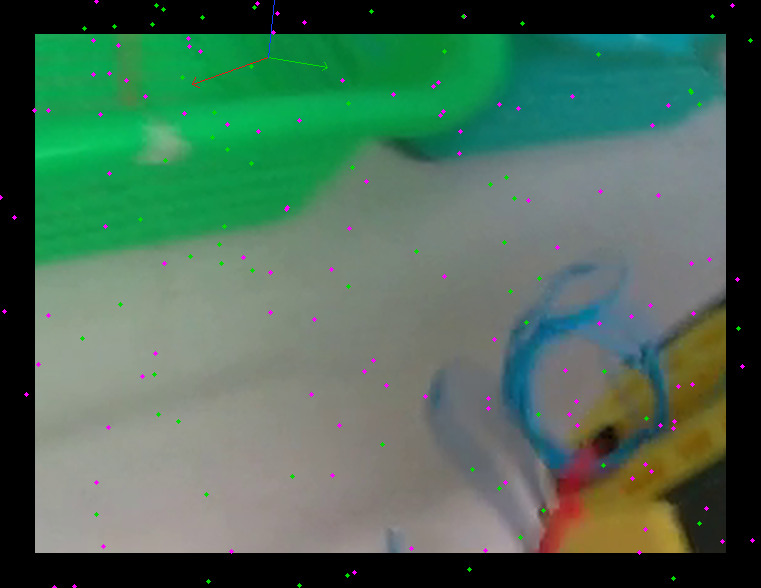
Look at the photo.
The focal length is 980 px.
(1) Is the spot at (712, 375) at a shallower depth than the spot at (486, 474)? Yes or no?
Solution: yes
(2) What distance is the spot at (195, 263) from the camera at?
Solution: Estimated at 0.349 m.
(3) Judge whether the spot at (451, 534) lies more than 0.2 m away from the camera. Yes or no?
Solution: yes
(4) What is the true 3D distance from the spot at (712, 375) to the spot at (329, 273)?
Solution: Somewhere around 0.179 m.
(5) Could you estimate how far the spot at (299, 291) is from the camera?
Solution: Around 0.362 m.
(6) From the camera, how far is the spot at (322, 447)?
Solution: Around 0.325 m.
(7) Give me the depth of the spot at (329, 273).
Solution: 0.373 m from the camera.
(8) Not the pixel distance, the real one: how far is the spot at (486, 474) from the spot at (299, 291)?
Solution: That's roughly 0.095 m.
